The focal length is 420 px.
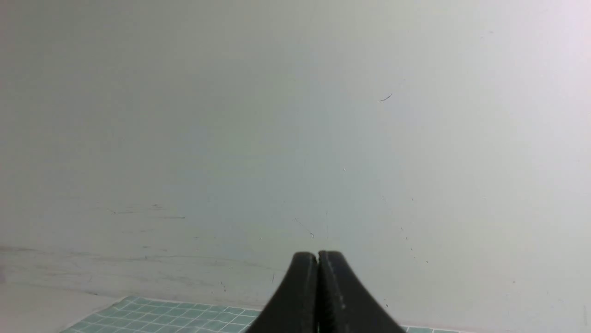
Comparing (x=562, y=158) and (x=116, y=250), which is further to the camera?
(x=116, y=250)

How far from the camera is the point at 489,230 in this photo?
0.478m

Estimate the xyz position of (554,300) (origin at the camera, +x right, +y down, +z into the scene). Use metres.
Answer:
(0.281, 0.142, 0.473)

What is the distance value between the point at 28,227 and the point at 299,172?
44.1 cm

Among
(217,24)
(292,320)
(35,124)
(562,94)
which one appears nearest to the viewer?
(292,320)

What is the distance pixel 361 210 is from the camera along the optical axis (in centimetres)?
51.0

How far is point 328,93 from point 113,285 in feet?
1.389

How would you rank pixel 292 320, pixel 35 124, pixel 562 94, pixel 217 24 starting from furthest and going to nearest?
pixel 35 124, pixel 217 24, pixel 562 94, pixel 292 320

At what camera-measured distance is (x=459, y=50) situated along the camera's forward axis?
45.2 centimetres

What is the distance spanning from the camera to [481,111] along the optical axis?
45.8 centimetres

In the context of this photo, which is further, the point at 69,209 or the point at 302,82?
the point at 69,209

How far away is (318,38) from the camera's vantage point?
487mm

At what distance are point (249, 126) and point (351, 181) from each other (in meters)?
0.145

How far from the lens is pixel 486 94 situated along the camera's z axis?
454 mm

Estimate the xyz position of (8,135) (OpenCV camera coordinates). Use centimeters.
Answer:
(-44.1, -5.7, 62.5)

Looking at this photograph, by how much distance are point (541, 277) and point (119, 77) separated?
1.889ft

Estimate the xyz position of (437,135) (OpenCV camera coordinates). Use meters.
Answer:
(0.150, -0.043, 0.473)

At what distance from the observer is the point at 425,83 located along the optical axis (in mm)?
467

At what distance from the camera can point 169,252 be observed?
23.20 inches

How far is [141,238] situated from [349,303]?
56.8 centimetres

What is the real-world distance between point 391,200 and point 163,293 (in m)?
0.353

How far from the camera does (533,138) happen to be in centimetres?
45.0
